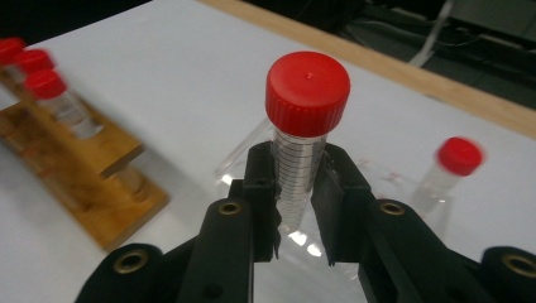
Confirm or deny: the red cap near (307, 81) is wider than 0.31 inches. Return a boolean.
true

